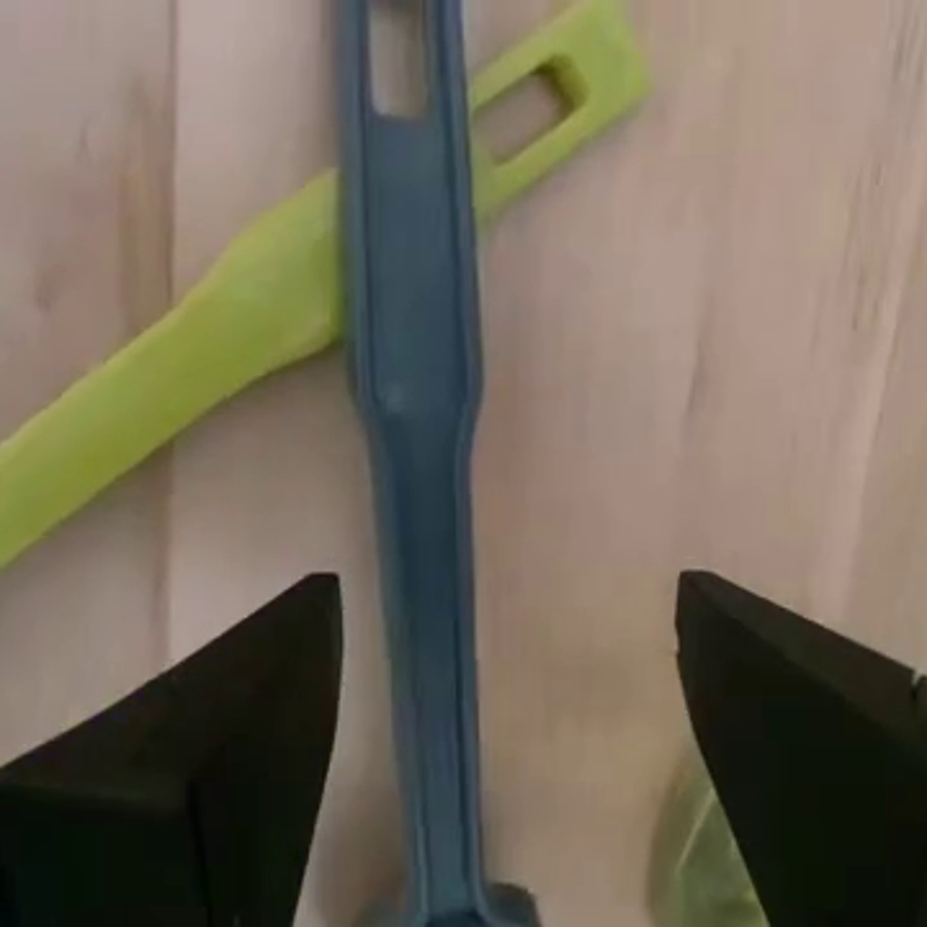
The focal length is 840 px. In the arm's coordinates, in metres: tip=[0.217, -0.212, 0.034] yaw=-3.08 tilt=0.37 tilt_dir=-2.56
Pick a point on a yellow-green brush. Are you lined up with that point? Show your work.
Yellow-green brush: pixel (73, 441)
Going straight down, the gripper lands at: (450, 564)
Offset right in the image ~ -0.055 m
Offset up in the image ~ 0.021 m
Image right, in the arm's axes = (cos(yaw), sin(yaw)) = (cos(-3.08), sin(-3.08)) = (-0.998, -0.062)
Image up, in the arm's axes = (-sin(yaw), cos(yaw)) = (0.062, -0.998)
Move = offset right * image right + offset up * image up = -0.055 * (-0.998, -0.062) + 0.021 * (0.062, -0.998) = (0.056, -0.018) m
New position = tip + move = (0.217, -0.212) + (0.056, -0.018) = (0.273, -0.230) m
Length of the move = sqrt(0.056**2 + (-0.018)**2) = 0.059 m
Lined up (within 0.02 m)? 0.059 >= 0.02, so no
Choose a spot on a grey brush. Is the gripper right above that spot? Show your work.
Grey brush: pixel (413, 387)
Going straight down, the gripper lands at: (450, 564)
Offset right in the image ~ -0.006 m
Offset up in the image ~ 0.028 m
Image right, in the arm's axes = (cos(yaw), sin(yaw)) = (cos(-3.08), sin(-3.08)) = (-0.998, -0.062)
Image up, in the arm's axes = (-sin(yaw), cos(yaw)) = (0.062, -0.998)
Move = offset right * image right + offset up * image up = -0.006 * (-0.998, -0.062) + 0.028 * (0.062, -0.998) = (0.008, -0.028) m
New position = tip + move = (0.217, -0.212) + (0.008, -0.028) = (0.225, -0.240) m
Length of the move = sqrt(0.008**2 + (-0.028)**2) = 0.029 m
Lined up (within 0.02 m)? 0.029 >= 0.02, so no
